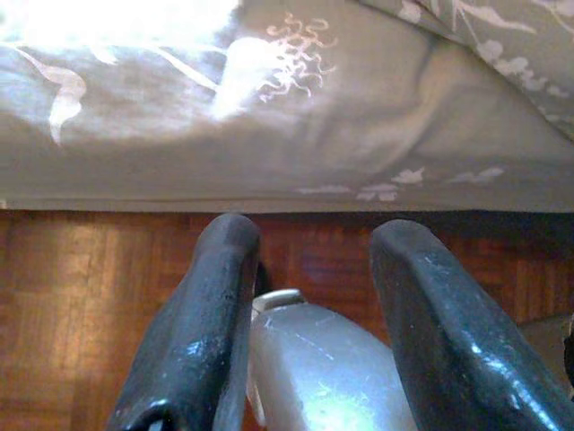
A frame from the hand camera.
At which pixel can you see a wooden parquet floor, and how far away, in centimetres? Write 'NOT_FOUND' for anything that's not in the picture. x=82, y=297, 65 cm
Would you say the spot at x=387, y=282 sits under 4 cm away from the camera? Nope.
